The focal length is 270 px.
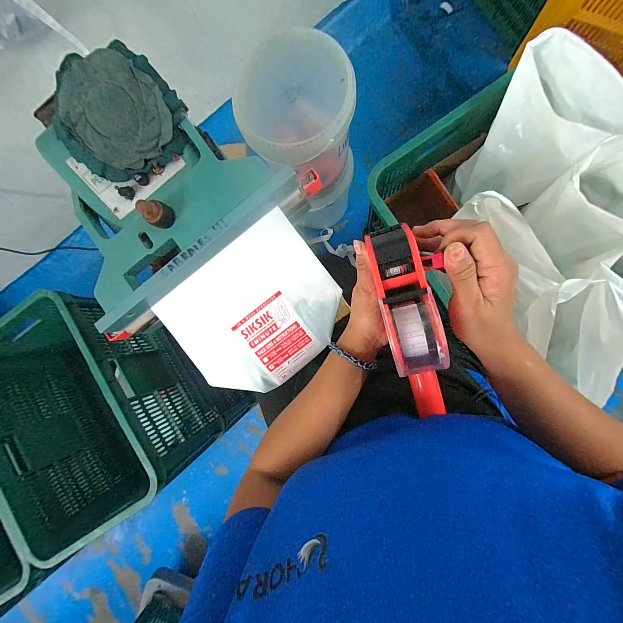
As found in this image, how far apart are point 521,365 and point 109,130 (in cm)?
56.1

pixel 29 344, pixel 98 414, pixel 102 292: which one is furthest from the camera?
pixel 98 414

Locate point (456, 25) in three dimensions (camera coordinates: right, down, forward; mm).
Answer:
(543, -1072, 1022)

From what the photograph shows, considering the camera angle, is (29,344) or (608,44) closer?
(608,44)

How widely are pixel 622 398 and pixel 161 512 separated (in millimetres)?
1872

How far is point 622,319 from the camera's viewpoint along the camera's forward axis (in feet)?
1.253

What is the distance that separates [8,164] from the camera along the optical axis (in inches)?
37.26

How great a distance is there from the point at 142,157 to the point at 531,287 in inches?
24.73

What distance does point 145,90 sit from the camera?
0.358 meters

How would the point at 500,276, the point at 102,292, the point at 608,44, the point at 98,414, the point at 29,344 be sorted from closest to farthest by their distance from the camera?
the point at 500,276
the point at 102,292
the point at 608,44
the point at 29,344
the point at 98,414

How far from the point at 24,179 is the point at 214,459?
1.309 m

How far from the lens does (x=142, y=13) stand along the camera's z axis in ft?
2.501

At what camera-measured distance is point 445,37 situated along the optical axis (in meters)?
1.048

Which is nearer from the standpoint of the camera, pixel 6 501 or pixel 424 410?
pixel 424 410

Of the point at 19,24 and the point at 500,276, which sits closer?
the point at 500,276

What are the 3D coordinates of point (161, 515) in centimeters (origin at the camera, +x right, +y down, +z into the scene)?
(-66.2, 90.2, 120.7)

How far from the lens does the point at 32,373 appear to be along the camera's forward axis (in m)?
0.758

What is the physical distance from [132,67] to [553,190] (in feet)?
2.114

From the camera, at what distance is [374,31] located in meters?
1.059

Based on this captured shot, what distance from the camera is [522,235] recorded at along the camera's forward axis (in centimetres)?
43.8

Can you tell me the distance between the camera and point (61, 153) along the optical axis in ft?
1.228

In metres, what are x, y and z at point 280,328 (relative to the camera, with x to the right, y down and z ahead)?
(-0.046, 0.025, 0.411)

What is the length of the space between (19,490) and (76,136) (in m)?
0.816
